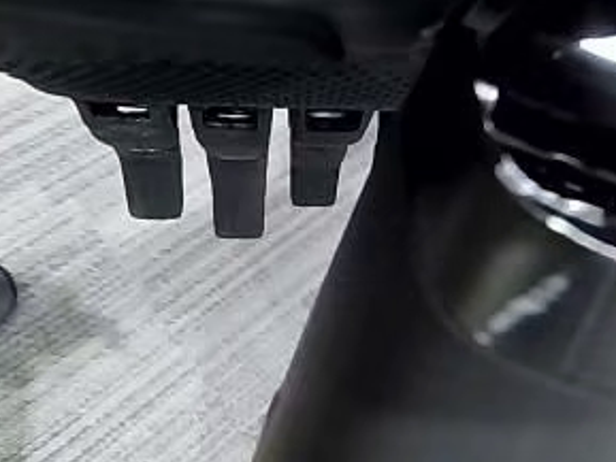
Prompt: Distance, point x=576, y=199 to point x=107, y=269?
[A] 31.2 centimetres
[B] 105.7 centimetres
[C] 57.5 centimetres
[D] 17.0 centimetres
Response: C

Prompt: how far point x=58, y=275 from point x=510, y=305
[A] 105.7 centimetres
[B] 56.9 centimetres
Response: B

Prompt: Based on this photo, what's the distance between point x=469, y=5 and point x=13, y=454?
[A] 60.8 centimetres
[B] 165.6 centimetres
[C] 100.3 centimetres
[D] 273.2 centimetres
Response: A

